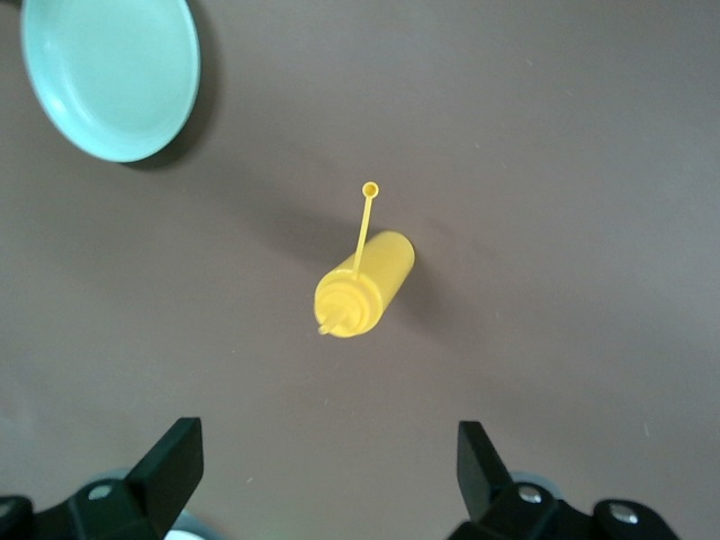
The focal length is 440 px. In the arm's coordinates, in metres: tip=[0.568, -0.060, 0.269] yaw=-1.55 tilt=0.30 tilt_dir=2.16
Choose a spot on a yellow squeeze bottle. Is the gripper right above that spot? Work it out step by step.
Yellow squeeze bottle: at (353, 295)
Going straight down, the gripper lands at: (420, 260)
Offset right in the picture ≈ -0.025 m
Offset up in the picture ≈ 0.013 m (measured in the arm's xy plane; from this camera angle, the point appears below the landing spot)
Picture right, in the arm's axes = (cos(yaw), sin(yaw)) = (cos(-1.55), sin(-1.55)) = (0.021, -1.000)
Picture up, in the arm's axes = (-sin(yaw), cos(yaw)) = (1.000, 0.021)
Move = offset right · picture right + offset up · picture up = -0.025 · (0.021, -1.000) + 0.013 · (1.000, 0.021) = (0.012, 0.025) m
New position = tip + move = (0.568, -0.060) + (0.012, 0.025) = (0.580, -0.035) m
Length of the move = √(0.012² + 0.025²) = 0.028 m
Lined up (within 0.02 m)? 0.028 ≥ 0.02, so no
